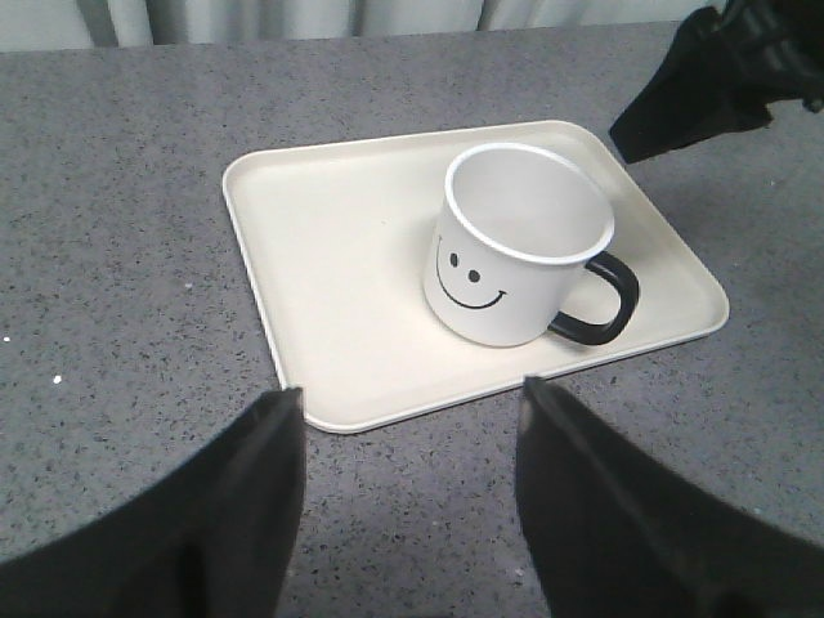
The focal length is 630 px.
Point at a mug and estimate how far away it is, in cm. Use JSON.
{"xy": [524, 219], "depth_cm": 39.7}
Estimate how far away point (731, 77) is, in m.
0.246
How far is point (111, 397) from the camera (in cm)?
31.6
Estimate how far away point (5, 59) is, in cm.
46.8
